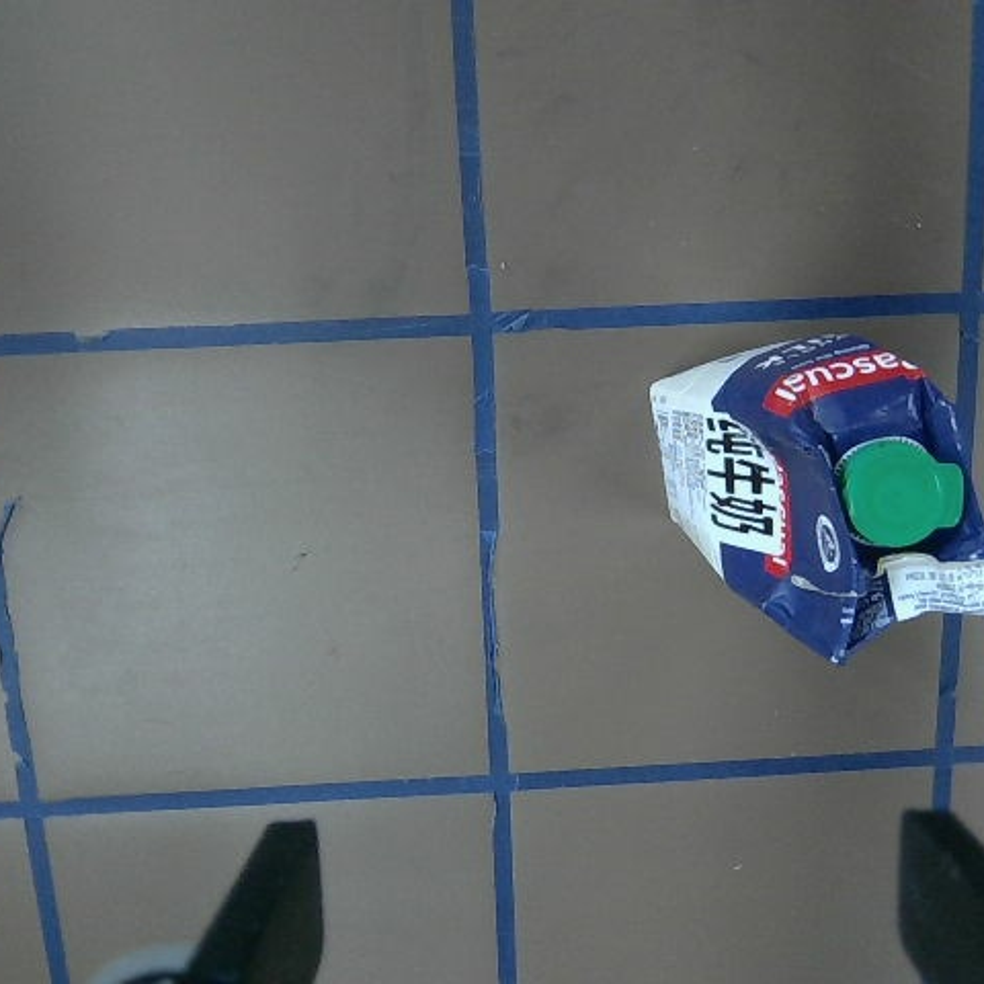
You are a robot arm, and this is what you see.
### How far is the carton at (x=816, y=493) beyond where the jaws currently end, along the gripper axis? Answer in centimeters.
Something like 13.8 centimeters.

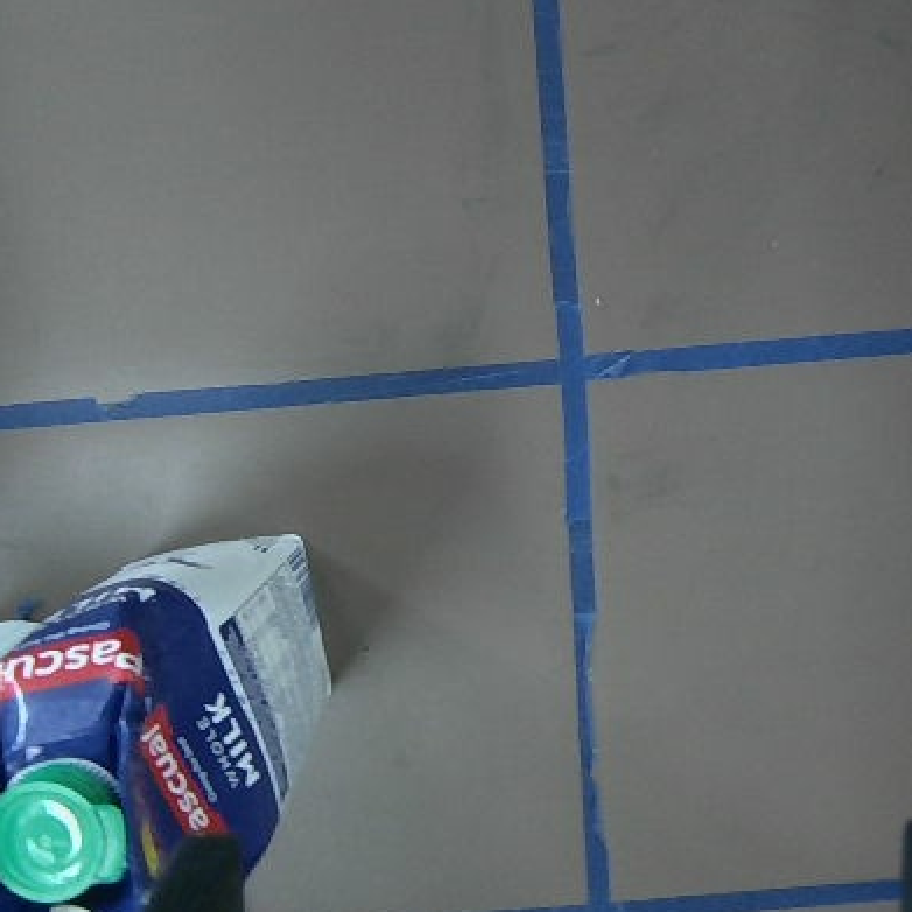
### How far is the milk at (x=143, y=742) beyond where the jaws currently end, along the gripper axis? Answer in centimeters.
Something like 11.1 centimeters.

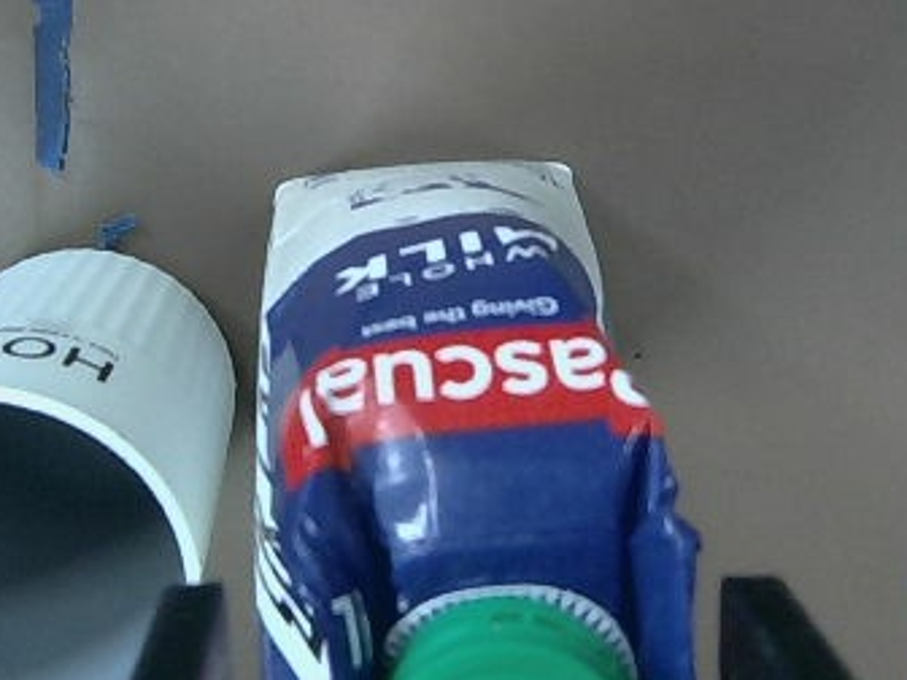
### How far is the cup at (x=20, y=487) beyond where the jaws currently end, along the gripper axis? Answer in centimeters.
Something like 16.8 centimeters.

